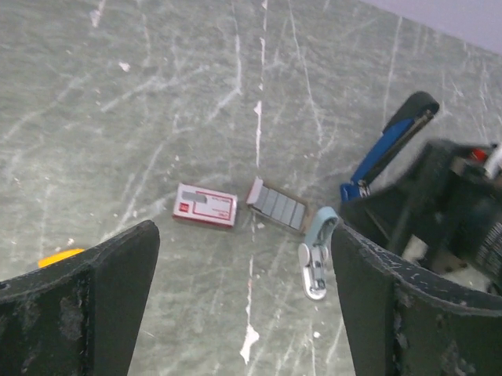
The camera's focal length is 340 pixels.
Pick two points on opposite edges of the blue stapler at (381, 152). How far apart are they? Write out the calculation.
Real size ≈ 17.0 cm
Opposite edges: (342, 199), (430, 95)
Size in the image = √((430 - 342)² + (199 - 95)²) = 136 px
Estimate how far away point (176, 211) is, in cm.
36.9
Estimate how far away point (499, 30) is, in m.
0.672
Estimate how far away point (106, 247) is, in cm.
10.9
